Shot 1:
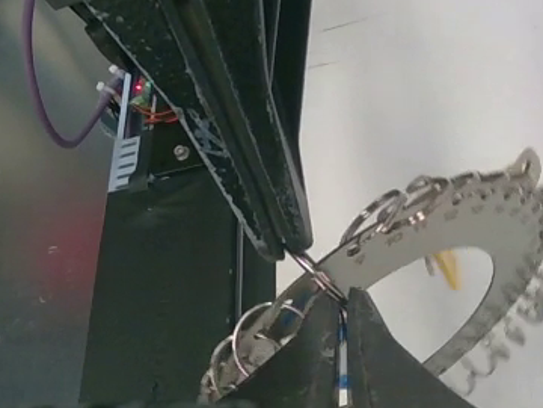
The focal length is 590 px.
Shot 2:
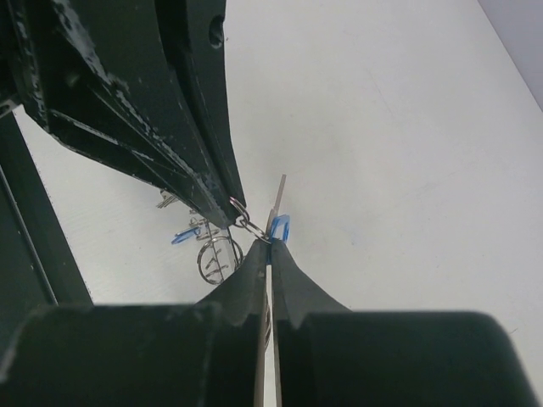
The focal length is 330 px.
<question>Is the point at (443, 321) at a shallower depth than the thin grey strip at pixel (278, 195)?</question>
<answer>yes</answer>
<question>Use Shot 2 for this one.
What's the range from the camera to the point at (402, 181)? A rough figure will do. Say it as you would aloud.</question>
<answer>forty-five centimetres</answer>
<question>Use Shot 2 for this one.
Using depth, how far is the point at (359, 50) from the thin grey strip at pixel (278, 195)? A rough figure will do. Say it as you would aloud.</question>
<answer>twenty-six centimetres</answer>
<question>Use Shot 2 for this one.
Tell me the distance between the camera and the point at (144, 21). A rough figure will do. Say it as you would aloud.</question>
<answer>seven centimetres</answer>
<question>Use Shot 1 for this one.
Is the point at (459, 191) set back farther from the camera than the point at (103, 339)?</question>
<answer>no</answer>
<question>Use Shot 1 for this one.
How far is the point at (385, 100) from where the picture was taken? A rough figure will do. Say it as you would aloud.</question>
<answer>forty-nine centimetres</answer>
